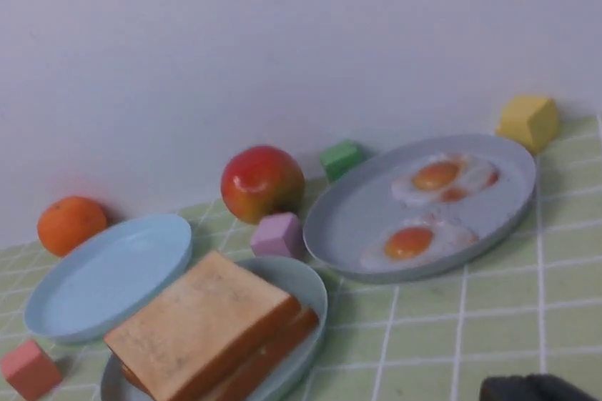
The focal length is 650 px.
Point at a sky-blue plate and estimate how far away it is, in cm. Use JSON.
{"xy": [122, 266], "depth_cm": 68.9}
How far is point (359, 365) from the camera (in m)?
0.427
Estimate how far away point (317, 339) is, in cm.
43.6
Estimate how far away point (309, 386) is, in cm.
43.1
